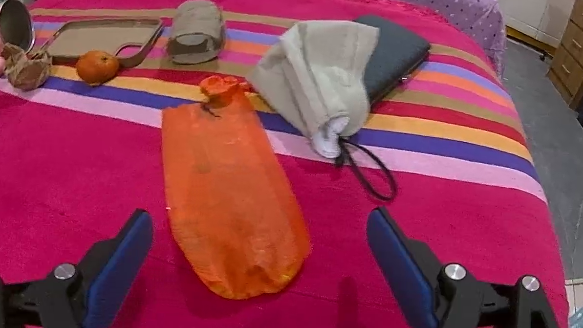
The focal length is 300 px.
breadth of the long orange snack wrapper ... 0.06 metres
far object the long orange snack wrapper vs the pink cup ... the pink cup
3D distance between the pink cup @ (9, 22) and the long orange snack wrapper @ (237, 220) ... 0.38 metres
